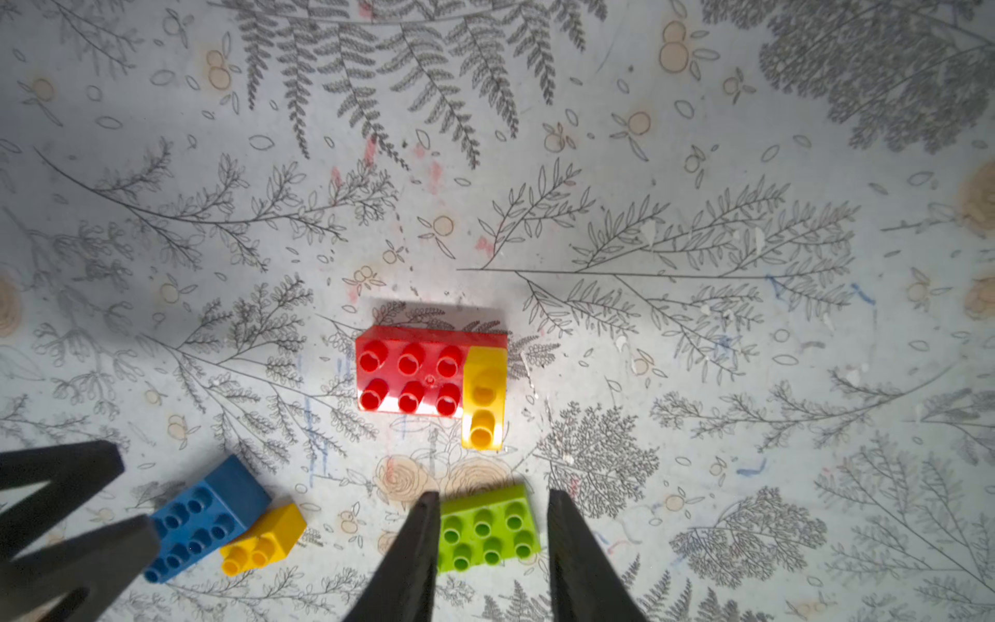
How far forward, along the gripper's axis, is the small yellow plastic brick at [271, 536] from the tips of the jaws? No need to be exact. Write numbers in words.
four centimetres
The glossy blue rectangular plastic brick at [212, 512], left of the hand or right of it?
left
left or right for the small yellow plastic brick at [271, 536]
left
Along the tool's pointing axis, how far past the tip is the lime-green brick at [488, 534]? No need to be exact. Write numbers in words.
four centimetres
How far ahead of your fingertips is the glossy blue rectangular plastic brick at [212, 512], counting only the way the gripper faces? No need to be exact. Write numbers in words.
five centimetres
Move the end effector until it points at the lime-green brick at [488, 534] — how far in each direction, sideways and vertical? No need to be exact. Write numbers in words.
zero centimetres to the left and eight centimetres down
